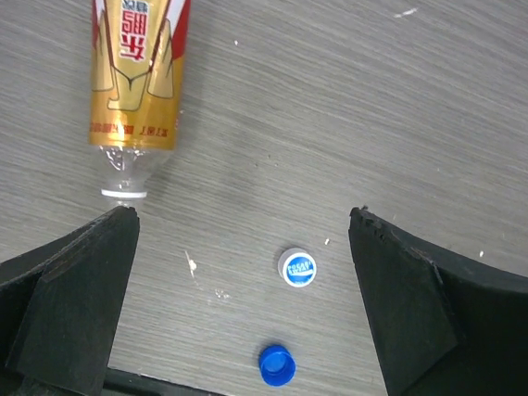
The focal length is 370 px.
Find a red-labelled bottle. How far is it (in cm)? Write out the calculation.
Pixel: (135, 61)
Edges: (91, 75), (181, 77)
Span in the image = sqrt((181 - 91)^2 + (77 - 75)^2) = 90 px
True span ≈ 5.7 cm
Depth = focal length * true span / span in the image = 370 * 5.7 / 90 = 23.4 cm
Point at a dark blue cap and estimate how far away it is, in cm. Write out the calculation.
Pixel: (276, 364)
Edges: (260, 370), (293, 359)
Span in the image = sqrt((293 - 260)^2 + (370 - 359)^2) = 35 px
True span ≈ 3.0 cm
Depth = focal length * true span / span in the image = 370 * 3.0 / 35 = 31.7 cm
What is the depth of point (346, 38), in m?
0.317
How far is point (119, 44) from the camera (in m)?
0.221
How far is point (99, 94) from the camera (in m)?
0.224
